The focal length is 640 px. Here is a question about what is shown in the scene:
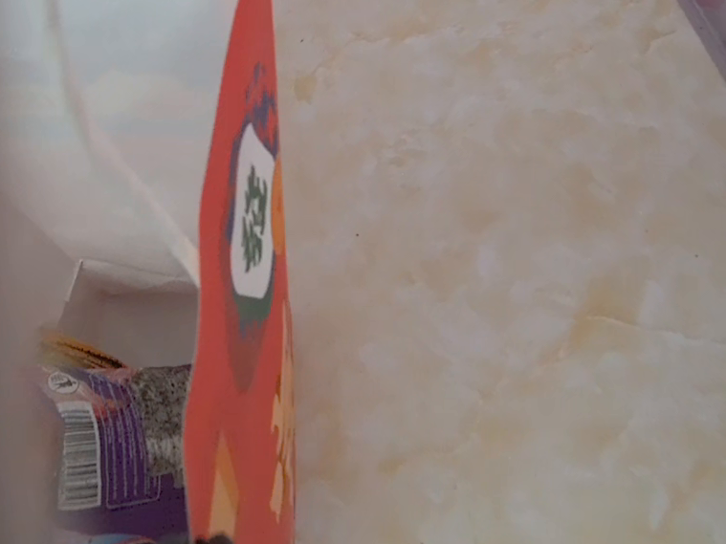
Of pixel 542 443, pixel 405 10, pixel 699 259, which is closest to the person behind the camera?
pixel 542 443

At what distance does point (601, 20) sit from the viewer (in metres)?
0.454

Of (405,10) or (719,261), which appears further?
(405,10)

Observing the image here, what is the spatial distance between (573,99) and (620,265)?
10.0 cm

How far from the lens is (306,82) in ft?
1.374

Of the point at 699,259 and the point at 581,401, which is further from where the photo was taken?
the point at 699,259

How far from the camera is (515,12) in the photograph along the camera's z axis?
0.450 meters

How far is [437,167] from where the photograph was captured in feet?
1.344

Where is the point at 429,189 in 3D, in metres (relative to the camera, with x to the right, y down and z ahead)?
(0.035, -0.047, 0.404)

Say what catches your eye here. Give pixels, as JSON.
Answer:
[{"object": "purple glossy packet", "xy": [121, 446]}]

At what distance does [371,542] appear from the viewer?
343mm

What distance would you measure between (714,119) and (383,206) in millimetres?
197

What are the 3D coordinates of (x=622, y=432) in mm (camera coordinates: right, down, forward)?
(120, 72, 375)

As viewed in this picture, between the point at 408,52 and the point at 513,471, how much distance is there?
241 millimetres

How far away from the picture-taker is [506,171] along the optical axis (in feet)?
1.358

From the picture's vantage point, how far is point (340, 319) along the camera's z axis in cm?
37.4

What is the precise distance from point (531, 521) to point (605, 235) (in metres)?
0.152

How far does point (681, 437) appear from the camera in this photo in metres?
0.378
